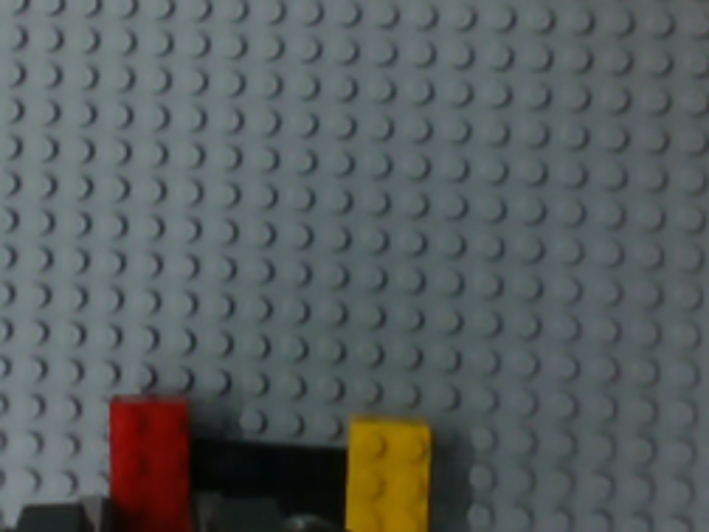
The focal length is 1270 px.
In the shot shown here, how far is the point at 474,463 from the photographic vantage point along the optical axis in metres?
0.276

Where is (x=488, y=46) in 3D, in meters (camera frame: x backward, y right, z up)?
(-0.272, 0.028, 0.046)

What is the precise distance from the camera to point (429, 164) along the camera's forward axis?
27.3 cm

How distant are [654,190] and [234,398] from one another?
9.8cm

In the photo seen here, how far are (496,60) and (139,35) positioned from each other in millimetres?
76

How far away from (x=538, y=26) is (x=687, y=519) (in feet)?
0.347

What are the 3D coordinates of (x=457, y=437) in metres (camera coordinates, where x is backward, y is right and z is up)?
(-0.276, 0.021, -0.036)

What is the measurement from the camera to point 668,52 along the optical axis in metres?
0.274

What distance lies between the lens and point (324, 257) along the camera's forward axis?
273 mm

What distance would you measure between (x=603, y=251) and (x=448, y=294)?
0.033 meters

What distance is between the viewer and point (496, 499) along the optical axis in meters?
0.277

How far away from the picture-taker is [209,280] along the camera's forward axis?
0.890 ft

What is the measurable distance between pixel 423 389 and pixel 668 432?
0.050 metres

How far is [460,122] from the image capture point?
0.891ft

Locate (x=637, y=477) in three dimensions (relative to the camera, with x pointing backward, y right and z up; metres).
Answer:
(-0.278, 0.057, -0.043)

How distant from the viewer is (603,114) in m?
0.274

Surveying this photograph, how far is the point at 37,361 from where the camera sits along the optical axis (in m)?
0.269

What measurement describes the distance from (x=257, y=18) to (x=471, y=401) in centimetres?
9.2
